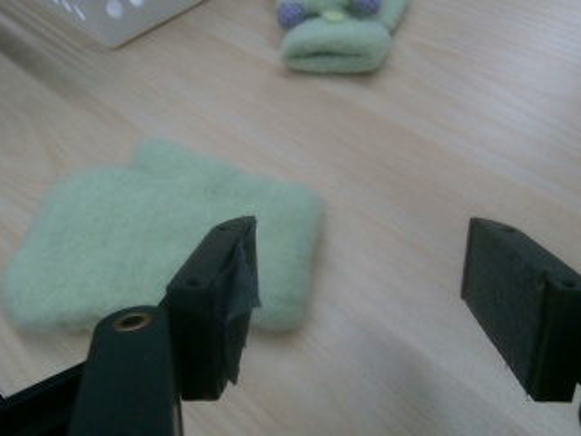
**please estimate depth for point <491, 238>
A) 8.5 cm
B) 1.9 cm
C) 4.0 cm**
A

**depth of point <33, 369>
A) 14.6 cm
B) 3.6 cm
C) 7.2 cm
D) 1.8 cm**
A

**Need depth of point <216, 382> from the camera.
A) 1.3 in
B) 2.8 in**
B

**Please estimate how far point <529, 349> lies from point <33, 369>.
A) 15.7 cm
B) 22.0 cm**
A

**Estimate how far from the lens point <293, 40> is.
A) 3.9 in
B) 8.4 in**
B

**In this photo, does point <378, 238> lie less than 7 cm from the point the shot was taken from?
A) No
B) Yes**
A

